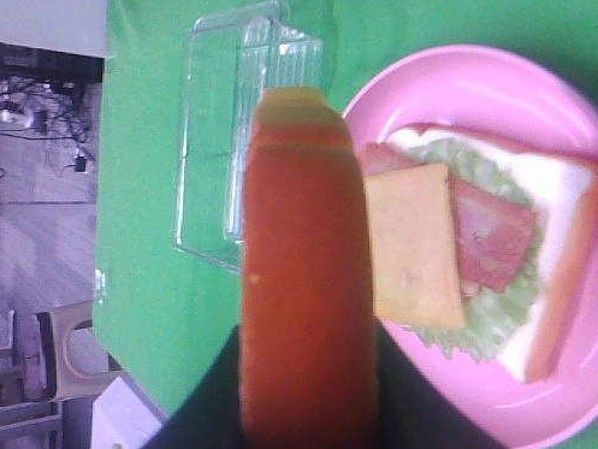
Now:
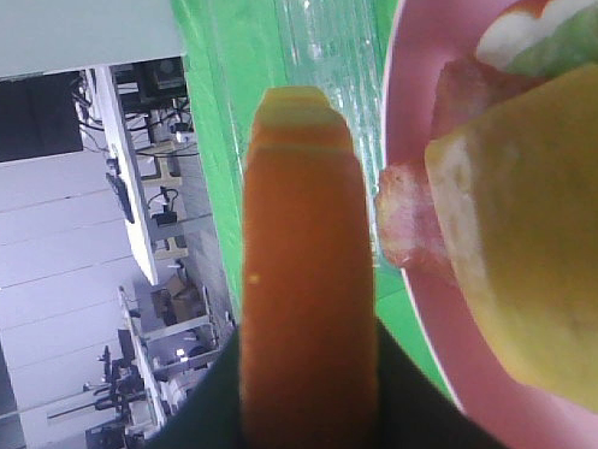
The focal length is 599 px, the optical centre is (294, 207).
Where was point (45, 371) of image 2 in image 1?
out of view
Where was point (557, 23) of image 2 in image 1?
[429, 141]
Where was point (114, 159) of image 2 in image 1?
out of view
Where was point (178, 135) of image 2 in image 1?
[5, 114]
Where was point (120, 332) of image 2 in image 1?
out of view
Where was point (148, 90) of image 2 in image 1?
out of view
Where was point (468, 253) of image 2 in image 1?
hidden
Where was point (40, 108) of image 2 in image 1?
out of view
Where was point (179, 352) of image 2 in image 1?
out of view
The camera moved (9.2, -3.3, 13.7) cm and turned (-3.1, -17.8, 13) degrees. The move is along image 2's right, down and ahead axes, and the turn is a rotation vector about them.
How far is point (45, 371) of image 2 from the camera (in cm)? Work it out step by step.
Same point in image 1: out of view, so can't triangulate
Depth ~ 506.5 cm
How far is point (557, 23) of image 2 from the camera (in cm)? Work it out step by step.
Same point in image 1: (429, 141)
Lens distortion: small
With the camera's turn undone = (429, 141) rotated by (3.1, 17.8, -13) degrees = (621, 42)
Parallax in x = 621 - 557 = 64 px
Pixels from centre = 621 - 294 = 327 px
Depth = (focal length * move right - pixels from centre * move ahead) / parallax = (599 * 9.2 - 327 * 13.7) / 64 = (5510.8 - 4479.9) / 64 = 1030.9 / 64 = 16.1 cm
